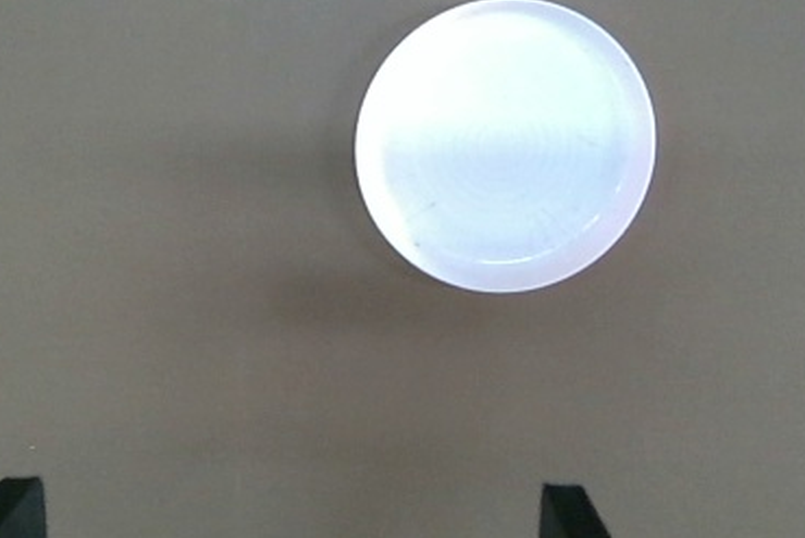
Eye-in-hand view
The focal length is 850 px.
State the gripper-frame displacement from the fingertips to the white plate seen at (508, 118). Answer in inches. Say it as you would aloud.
right by four inches, then up by three inches, then forward by fifteen inches
